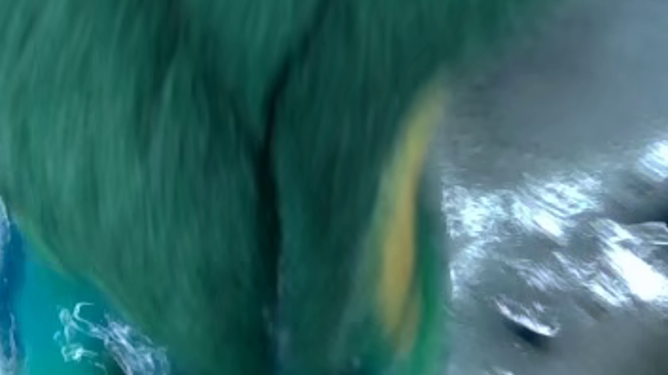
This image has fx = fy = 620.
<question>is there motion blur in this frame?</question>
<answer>Yes, quite a lot.</answer>
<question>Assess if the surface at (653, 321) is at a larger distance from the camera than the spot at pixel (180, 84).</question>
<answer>yes</answer>
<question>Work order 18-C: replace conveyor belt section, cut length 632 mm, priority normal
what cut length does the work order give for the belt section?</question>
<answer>The work order gives a cut length of 632 mm.</answer>
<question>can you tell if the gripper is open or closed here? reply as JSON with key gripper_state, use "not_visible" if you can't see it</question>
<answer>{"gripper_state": "not_visible"}</answer>
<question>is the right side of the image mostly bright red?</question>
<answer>No, it's mostly grey.</answer>
